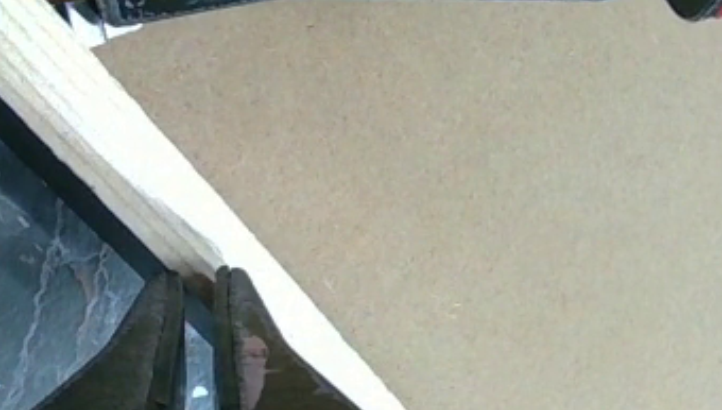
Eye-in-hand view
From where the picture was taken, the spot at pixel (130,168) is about 13.4 cm away.
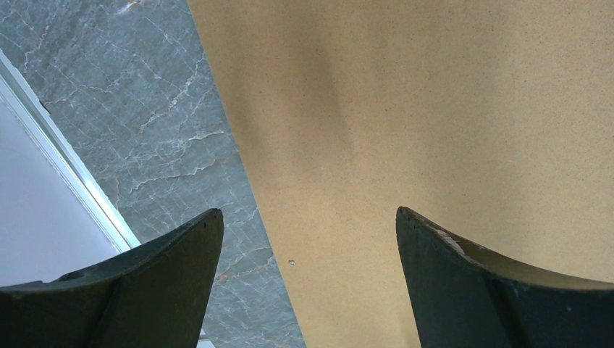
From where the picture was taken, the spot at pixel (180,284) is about 10.0 cm away.
